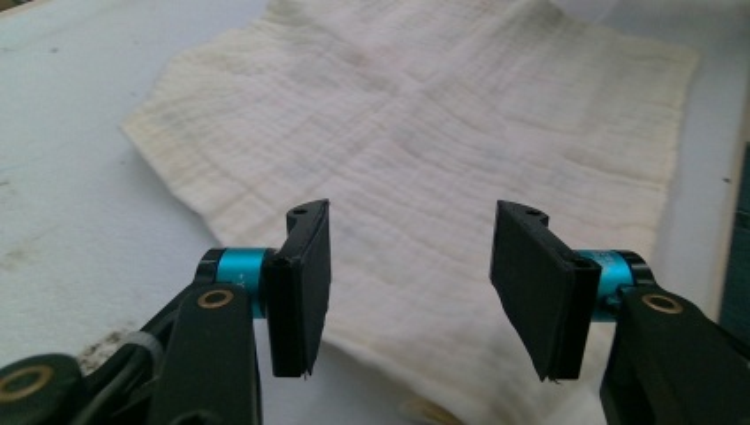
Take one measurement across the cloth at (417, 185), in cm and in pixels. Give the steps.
Real size ≈ 27.9 cm
Endpoints: (142, 105), (650, 254)
Size in pixels = √((650 - 142)² + (254 - 105)²) = 529 px
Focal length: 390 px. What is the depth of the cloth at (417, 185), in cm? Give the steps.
Distance = focal length × real size / size in pixels = 390 × 27.9 / 529 = 20.6 cm
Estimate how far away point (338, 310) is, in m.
0.146
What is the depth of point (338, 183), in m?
0.188
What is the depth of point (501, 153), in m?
0.199
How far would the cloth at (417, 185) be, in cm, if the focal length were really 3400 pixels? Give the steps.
Distance = focal length × real size / size in pixels = 3400 × 27.9 / 529 = 179.3 cm
